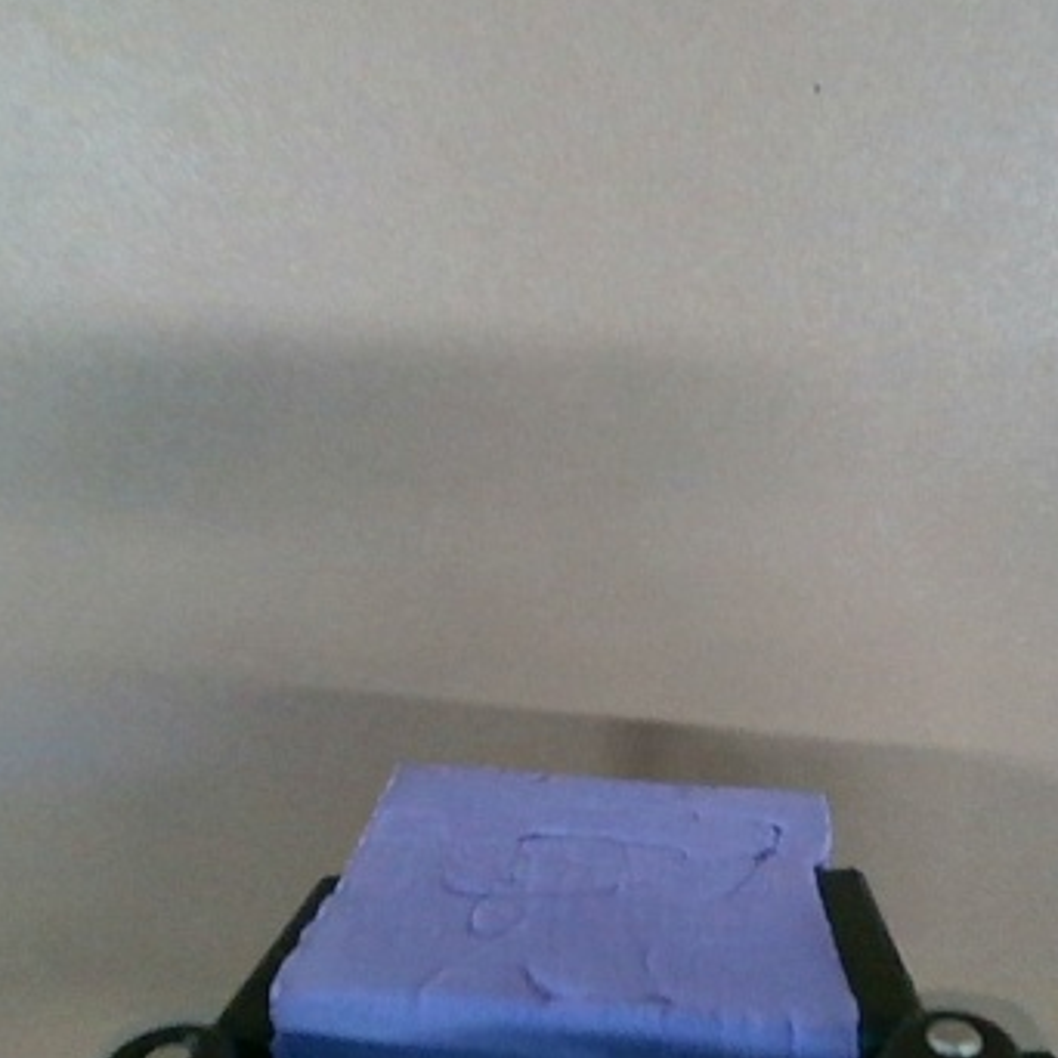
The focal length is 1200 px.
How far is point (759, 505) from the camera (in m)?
0.21
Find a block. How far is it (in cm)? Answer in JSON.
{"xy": [558, 883], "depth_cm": 13.5}
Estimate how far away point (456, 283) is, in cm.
20.9
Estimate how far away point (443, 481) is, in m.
0.21
